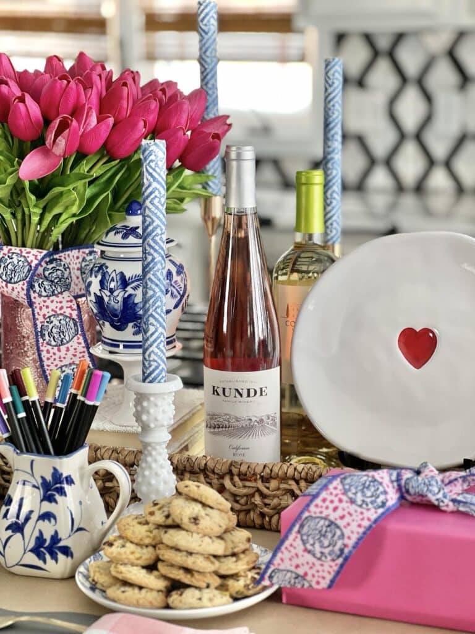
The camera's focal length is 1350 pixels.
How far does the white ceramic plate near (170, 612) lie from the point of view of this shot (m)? ~1.136 metres.
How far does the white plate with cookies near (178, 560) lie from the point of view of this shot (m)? ~1.133 metres.
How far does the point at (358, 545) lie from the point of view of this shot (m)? ~1.145 metres.
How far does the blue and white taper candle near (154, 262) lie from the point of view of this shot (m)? ~1.274 metres.
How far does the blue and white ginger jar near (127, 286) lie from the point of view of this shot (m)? ~1.431 metres.
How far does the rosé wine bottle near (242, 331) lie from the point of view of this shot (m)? ~1.378 metres.
